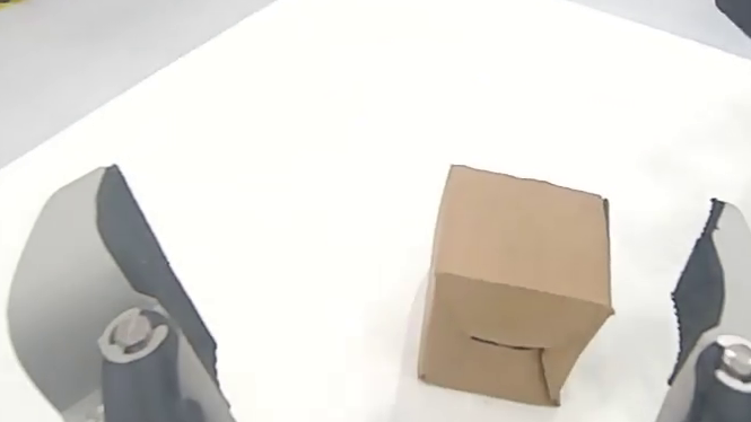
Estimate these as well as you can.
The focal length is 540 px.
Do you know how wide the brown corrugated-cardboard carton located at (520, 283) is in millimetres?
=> 78 mm
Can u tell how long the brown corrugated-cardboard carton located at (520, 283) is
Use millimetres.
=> 112 mm
